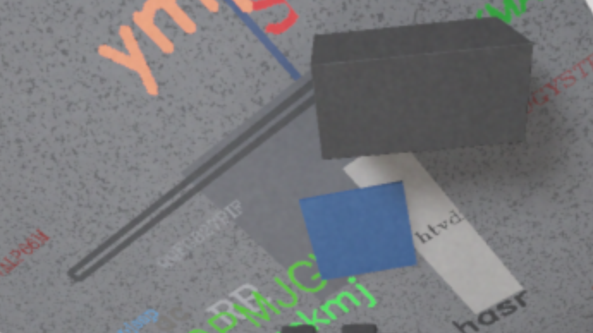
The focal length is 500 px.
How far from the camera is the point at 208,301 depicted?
26.6 centimetres

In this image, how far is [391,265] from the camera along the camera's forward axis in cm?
24.5

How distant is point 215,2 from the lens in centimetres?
19.1

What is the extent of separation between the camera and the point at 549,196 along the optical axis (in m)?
0.223

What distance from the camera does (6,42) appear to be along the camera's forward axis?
0.672 feet

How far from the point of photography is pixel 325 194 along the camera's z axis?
9.04 inches

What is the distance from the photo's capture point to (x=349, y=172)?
224 mm

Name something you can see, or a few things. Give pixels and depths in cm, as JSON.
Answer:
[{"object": "block", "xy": [420, 88], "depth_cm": 16.0}, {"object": "tile", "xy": [360, 230], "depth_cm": 23.6}]

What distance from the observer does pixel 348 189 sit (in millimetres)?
228
